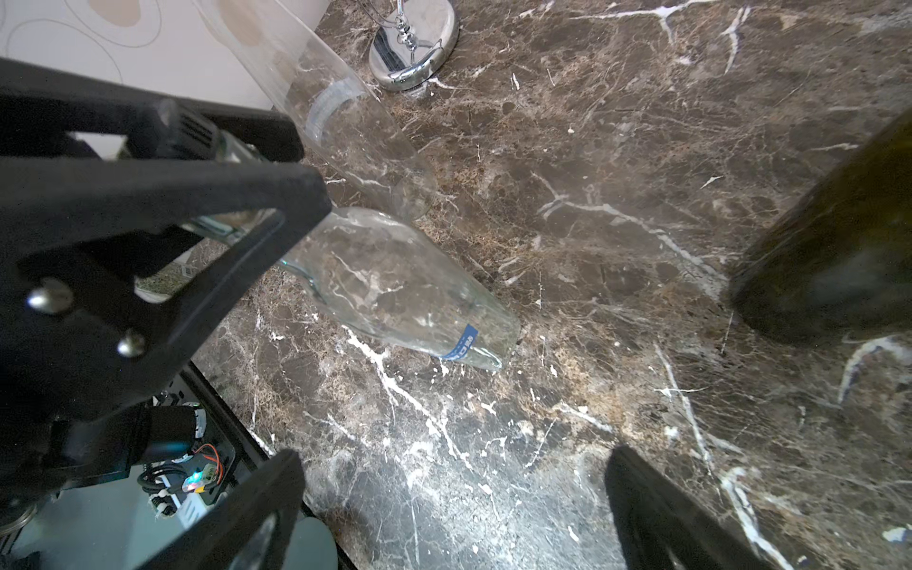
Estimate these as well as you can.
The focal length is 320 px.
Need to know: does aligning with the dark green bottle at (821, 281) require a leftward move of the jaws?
no
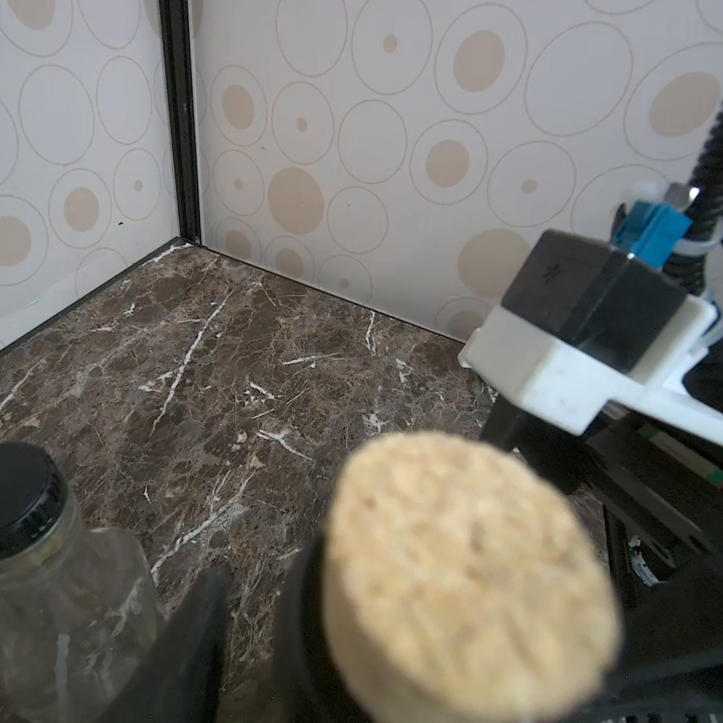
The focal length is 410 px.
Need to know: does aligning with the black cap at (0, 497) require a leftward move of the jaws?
yes
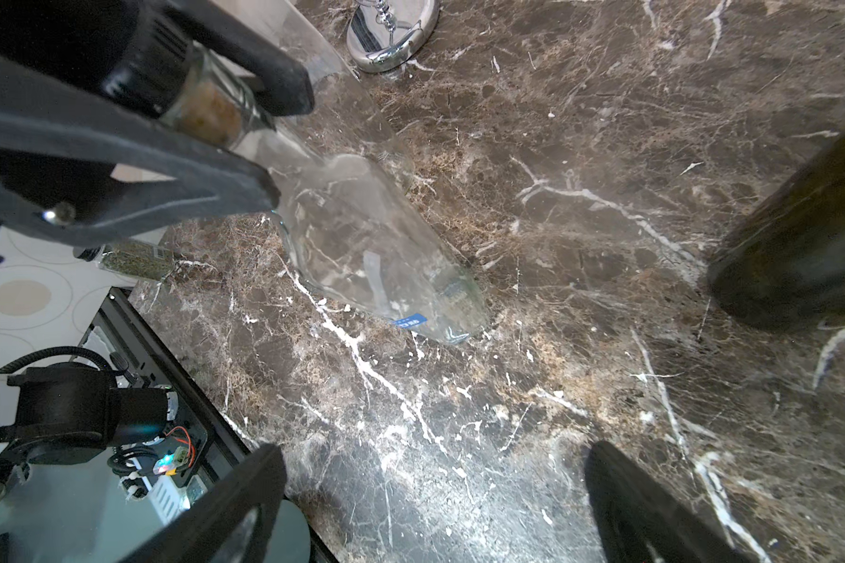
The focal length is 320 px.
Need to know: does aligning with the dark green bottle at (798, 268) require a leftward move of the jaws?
no
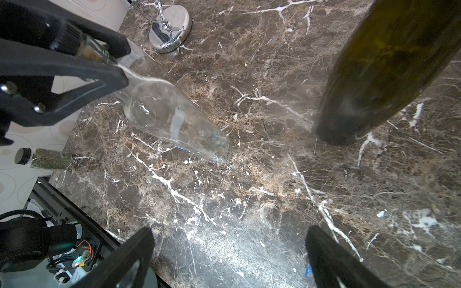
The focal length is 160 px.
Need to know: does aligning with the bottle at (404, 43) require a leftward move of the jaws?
no
